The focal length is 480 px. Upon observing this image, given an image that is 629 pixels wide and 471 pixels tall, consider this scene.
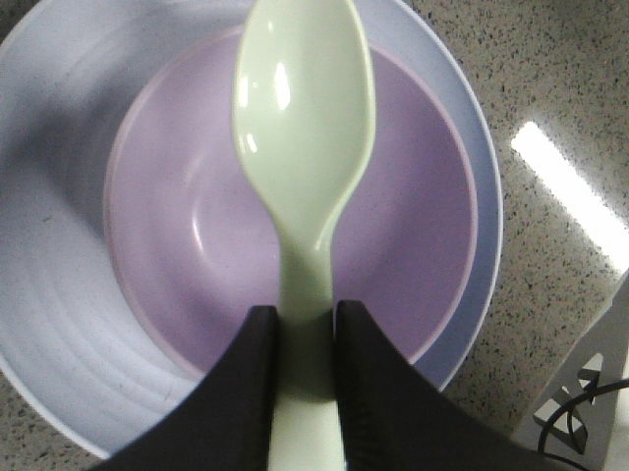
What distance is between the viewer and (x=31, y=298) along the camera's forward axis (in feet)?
0.562

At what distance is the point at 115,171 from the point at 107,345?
0.233ft

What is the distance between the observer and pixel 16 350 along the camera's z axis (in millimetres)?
164

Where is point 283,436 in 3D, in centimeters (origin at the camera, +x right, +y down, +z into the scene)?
(-0.4, 4.9, 10.6)

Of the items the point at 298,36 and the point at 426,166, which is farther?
the point at 426,166

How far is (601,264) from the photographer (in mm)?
262

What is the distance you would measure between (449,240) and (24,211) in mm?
158

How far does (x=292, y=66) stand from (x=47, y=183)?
10.5 cm

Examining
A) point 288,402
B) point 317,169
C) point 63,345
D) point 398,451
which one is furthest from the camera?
point 63,345

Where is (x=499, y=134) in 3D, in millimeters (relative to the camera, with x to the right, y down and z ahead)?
(101, -40, 251)

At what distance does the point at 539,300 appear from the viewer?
0.249 meters

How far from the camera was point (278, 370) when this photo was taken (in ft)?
0.353

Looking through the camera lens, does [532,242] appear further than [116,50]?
Yes

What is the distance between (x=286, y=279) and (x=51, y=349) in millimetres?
105

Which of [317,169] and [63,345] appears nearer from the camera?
[317,169]

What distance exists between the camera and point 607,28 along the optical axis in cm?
27.6

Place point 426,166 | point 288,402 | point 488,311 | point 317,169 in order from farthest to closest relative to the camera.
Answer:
point 488,311 > point 426,166 > point 317,169 > point 288,402

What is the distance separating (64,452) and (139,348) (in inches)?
1.94

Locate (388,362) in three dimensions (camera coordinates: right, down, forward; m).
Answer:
(0.016, 0.027, 0.089)

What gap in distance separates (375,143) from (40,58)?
0.435 feet

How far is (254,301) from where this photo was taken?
0.659 feet

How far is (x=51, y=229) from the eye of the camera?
17.9 cm

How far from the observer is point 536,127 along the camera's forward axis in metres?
0.257
